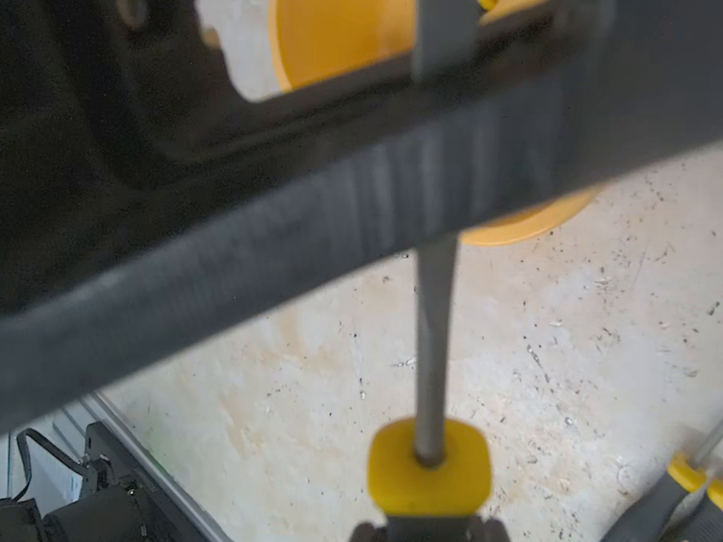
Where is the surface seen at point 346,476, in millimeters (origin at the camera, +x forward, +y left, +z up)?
(318, 6, -111)

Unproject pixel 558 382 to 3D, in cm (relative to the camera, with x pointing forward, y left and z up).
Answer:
(22.0, -8.6, -4.5)

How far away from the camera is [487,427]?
0.25 meters

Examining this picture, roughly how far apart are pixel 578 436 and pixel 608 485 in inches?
0.81

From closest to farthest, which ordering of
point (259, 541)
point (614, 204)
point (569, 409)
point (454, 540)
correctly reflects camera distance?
point (454, 540) → point (614, 204) → point (569, 409) → point (259, 541)

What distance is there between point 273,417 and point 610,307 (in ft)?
0.77

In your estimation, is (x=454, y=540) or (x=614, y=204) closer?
(x=454, y=540)

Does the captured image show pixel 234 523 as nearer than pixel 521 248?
No

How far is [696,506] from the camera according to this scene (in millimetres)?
186

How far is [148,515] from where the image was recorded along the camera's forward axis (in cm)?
45.4

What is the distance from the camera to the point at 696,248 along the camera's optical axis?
176mm

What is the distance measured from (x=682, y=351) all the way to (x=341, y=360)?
0.595 feet

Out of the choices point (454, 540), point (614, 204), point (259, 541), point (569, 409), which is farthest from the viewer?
point (259, 541)

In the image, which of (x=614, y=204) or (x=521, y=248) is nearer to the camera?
(x=614, y=204)

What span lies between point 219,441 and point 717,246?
34.5 centimetres

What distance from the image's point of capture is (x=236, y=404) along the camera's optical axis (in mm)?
385

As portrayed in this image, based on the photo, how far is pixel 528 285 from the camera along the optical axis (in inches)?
8.80

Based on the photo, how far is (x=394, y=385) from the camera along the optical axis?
285 millimetres

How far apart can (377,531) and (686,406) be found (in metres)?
0.16

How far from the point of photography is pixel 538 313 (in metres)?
0.22

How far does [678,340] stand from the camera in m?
0.18

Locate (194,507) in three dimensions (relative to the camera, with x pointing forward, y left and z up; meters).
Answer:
(0.435, 0.123, -0.167)

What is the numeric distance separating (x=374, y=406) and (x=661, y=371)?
15.4 cm
